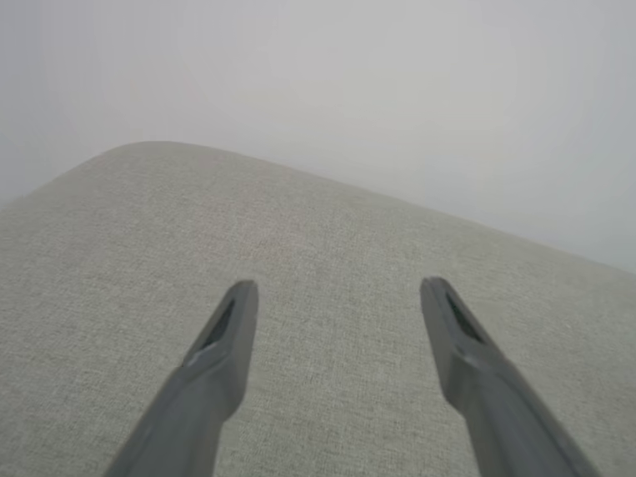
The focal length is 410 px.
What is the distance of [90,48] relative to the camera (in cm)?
58.3

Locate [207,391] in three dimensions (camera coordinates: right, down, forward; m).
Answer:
(-0.019, 0.027, 0.074)

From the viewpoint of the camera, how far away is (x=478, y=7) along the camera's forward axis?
1.582 feet

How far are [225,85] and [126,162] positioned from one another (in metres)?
0.22

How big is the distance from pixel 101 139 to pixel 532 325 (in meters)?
0.66

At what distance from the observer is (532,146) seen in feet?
1.85

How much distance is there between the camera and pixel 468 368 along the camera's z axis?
0.251 feet

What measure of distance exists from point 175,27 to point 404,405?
1.823 ft

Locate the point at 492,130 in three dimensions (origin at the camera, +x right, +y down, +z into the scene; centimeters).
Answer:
(24.6, -15.4, 56.2)

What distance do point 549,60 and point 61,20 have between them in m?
0.66

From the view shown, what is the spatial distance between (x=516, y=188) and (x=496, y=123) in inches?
4.24

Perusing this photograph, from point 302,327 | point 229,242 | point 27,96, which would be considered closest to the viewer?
point 302,327

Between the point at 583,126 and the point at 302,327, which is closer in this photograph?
the point at 302,327

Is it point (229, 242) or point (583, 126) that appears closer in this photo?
point (229, 242)

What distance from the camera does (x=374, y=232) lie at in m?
0.38

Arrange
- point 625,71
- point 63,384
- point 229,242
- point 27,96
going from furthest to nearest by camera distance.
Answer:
point 27,96
point 625,71
point 229,242
point 63,384

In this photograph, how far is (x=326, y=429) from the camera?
21.2 centimetres

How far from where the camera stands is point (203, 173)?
431mm

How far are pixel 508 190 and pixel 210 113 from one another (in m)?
0.46

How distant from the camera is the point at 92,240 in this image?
1.015 ft

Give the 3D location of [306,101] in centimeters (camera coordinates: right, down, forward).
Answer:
(-1.7, -19.7, 58.1)

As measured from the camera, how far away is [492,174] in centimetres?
59.6

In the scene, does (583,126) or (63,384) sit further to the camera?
(583,126)
